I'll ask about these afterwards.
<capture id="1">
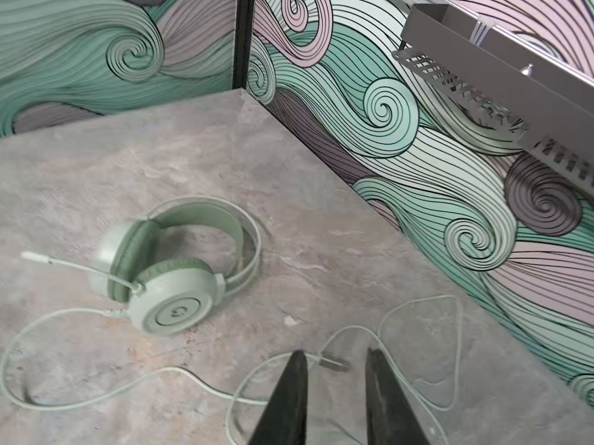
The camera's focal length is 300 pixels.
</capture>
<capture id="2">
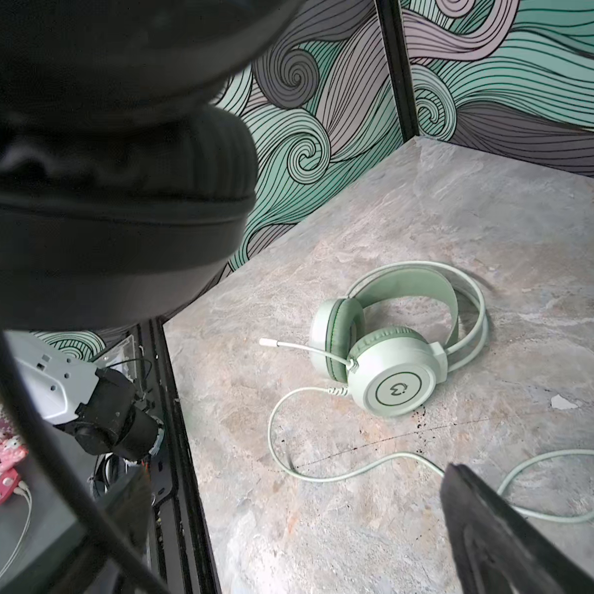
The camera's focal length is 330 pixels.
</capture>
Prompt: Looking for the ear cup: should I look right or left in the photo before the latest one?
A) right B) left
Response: B

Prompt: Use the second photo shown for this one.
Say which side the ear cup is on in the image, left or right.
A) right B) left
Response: A

